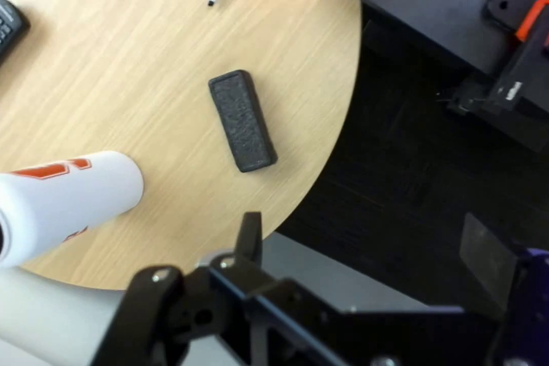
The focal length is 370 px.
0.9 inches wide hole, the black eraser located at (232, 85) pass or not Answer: No.
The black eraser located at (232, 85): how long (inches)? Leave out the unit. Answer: 4.8
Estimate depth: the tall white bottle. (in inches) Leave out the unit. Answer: 13.5
